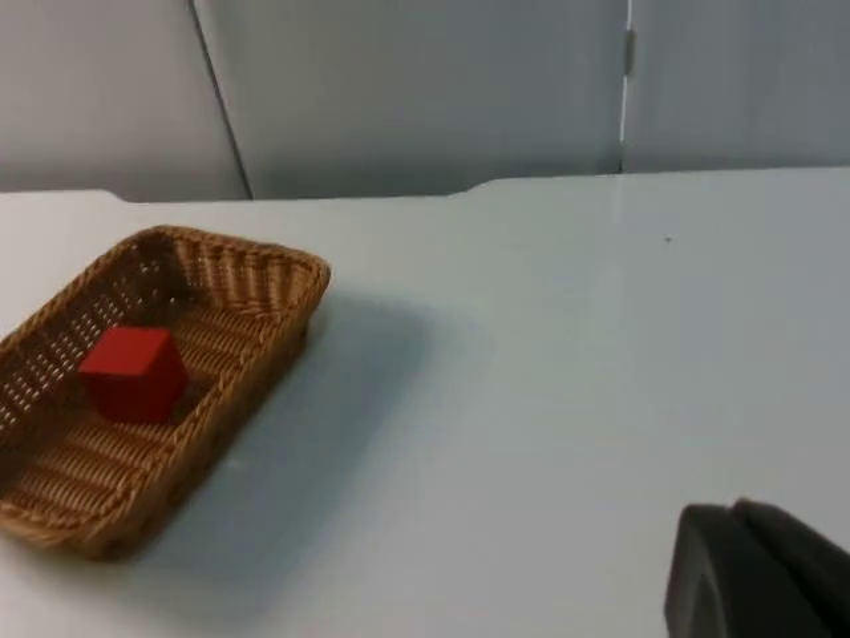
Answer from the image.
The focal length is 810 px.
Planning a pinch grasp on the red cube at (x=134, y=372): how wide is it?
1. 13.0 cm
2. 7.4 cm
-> 2
